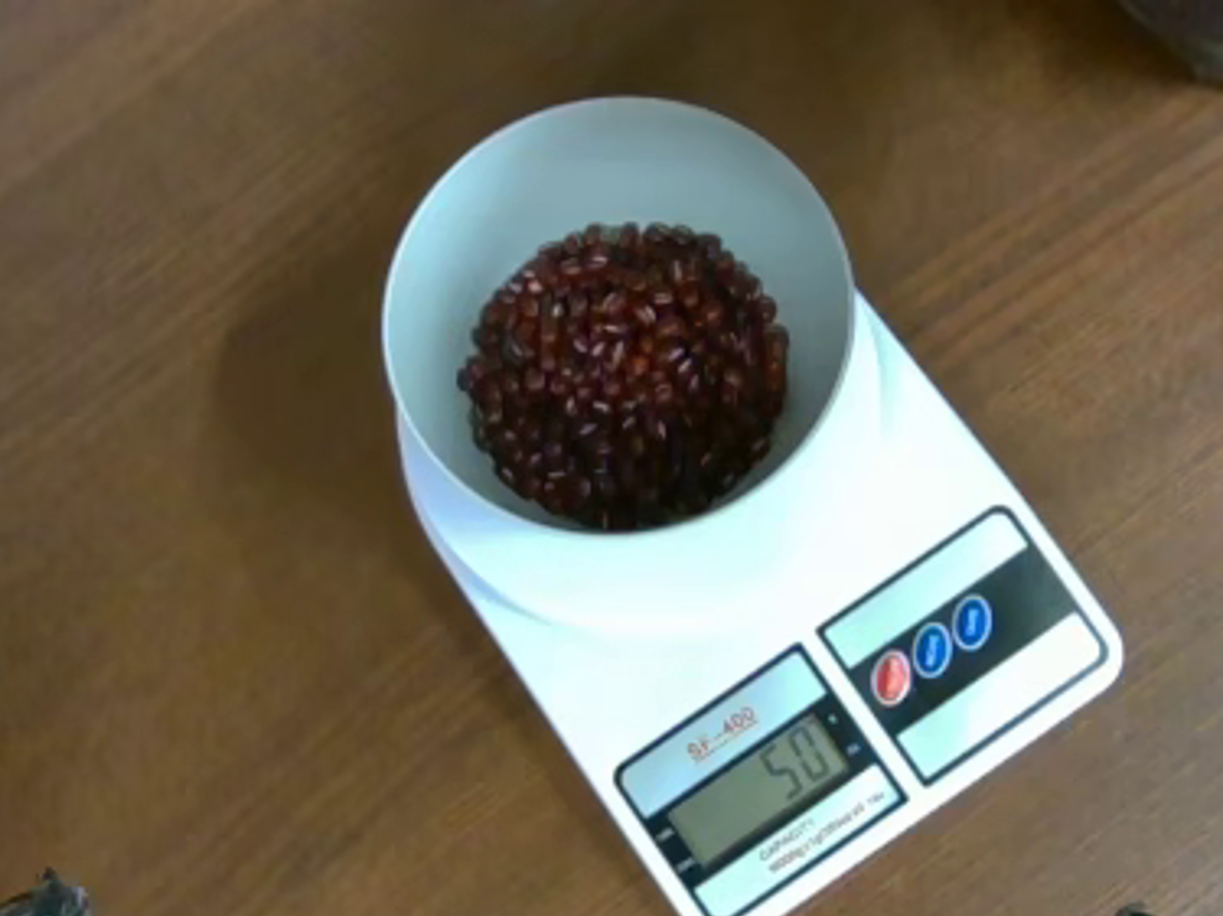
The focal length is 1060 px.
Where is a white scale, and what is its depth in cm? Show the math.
Location: (781, 715)
Opposite edges: (541, 705), (962, 425)
Size in the image = √((962 - 541)² + (705 - 425)²) = 506 px
Physical size ≈ 15.1 cm
Depth = focal length · physical size / size in the image = 1060 · 15.1 / 506 = 31.6 cm
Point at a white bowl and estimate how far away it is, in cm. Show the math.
Location: (614, 161)
Opposite edges: (396, 401), (854, 317)
Size in the image = √((854 - 396)² + (401 - 317)²) = 466 px
Physical size ≈ 11.9 cm
Depth = focal length · physical size / size in the image = 1060 · 11.9 / 466 = 27.1 cm
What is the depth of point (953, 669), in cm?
31.0
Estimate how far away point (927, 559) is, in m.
0.313
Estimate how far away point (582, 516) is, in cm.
30.2
